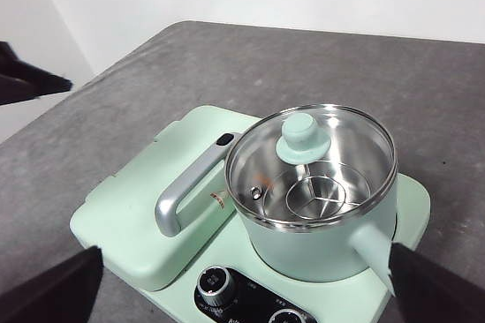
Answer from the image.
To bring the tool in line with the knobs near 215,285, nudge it left.
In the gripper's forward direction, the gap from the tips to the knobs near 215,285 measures 20.1 centimetres.
